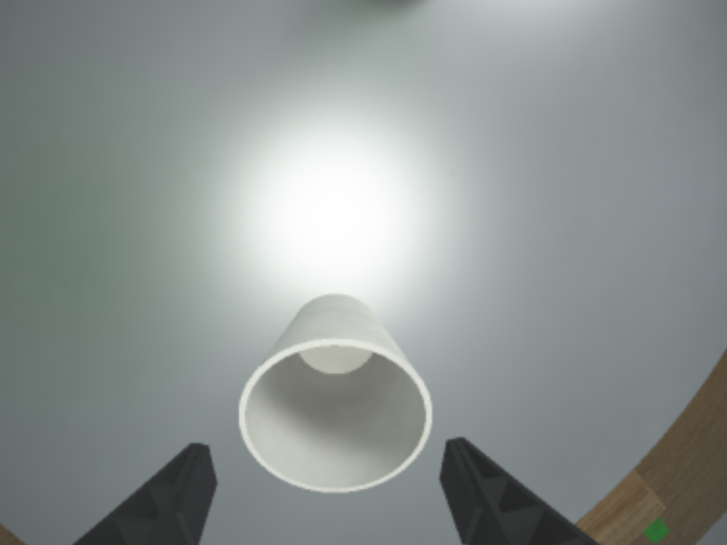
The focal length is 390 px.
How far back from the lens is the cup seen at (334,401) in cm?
around 24.6 cm
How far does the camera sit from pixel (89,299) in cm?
around 25.1 cm
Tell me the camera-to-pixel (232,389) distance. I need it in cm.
around 27.7 cm
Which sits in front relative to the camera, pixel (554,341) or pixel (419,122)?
pixel (419,122)
